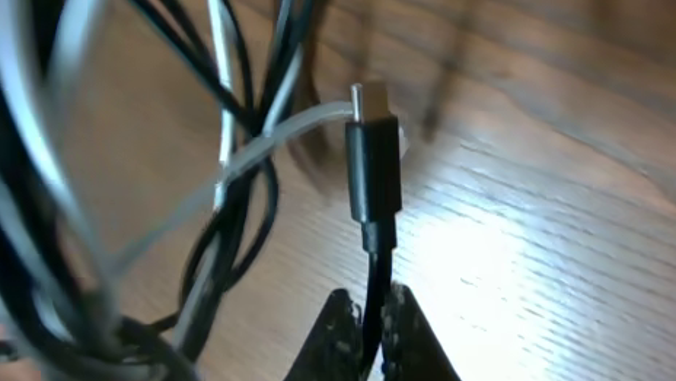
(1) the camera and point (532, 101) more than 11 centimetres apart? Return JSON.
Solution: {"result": true}
